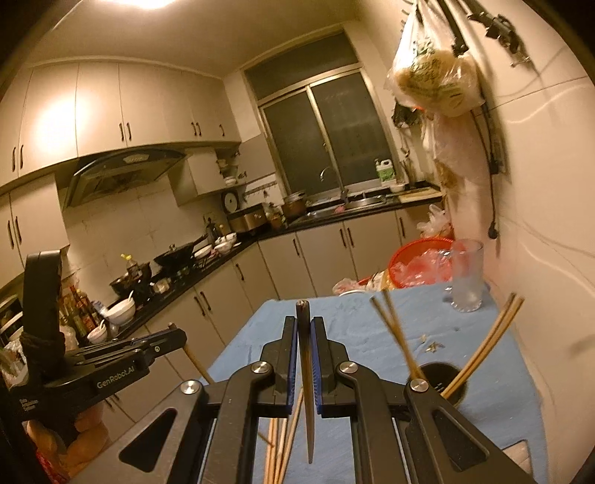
pixel (432, 416) distance from viewpoint = 0.05 metres
pixel (426, 105) camera depth = 0.43 metres
pixel (398, 404) depth estimate = 0.06 metres
